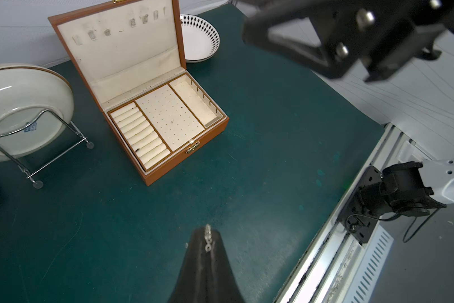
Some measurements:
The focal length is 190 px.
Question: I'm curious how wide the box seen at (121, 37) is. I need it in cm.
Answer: About 23.2 centimeters.

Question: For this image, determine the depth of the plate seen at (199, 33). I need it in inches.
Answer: It's 25.5 inches away.

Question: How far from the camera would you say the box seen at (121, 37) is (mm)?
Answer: Depth: 370 millimeters.

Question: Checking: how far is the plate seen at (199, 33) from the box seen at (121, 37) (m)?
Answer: ~0.344 meters

